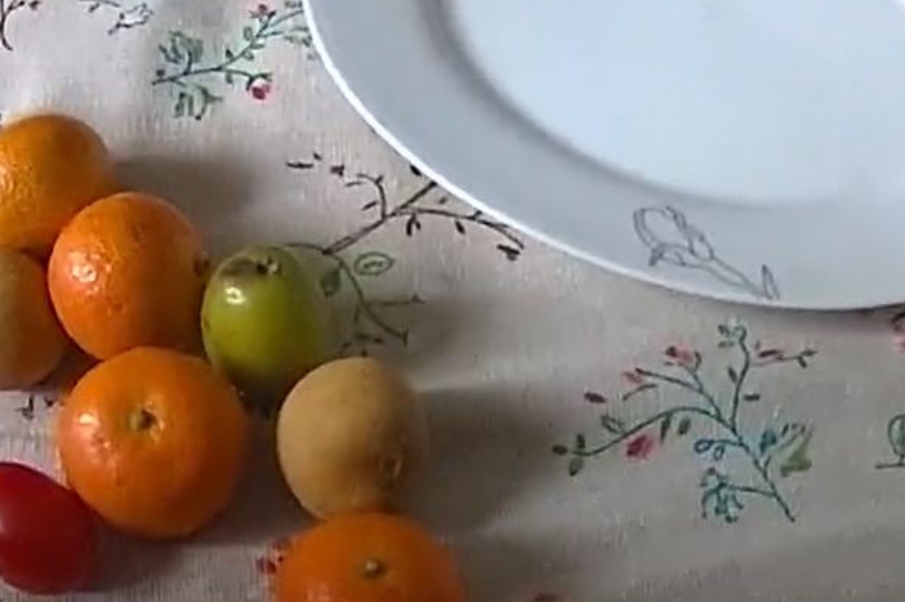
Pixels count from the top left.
When you look at this picture and think about how far things are from the camera, which would you say is nearer, the orange at pixel (151,432) or the white plate?
the orange

Is the breadth of the orange at pixel (151,432) smaller than 0.53 inches? (Y/N)
N

Q: distance between the orange at pixel (151,432) and the red cherry tomato at pixel (23,522)? Round it.
~1 inch

Depth to the red cherry tomato at pixel (23,522), please. Round it.
~7 inches

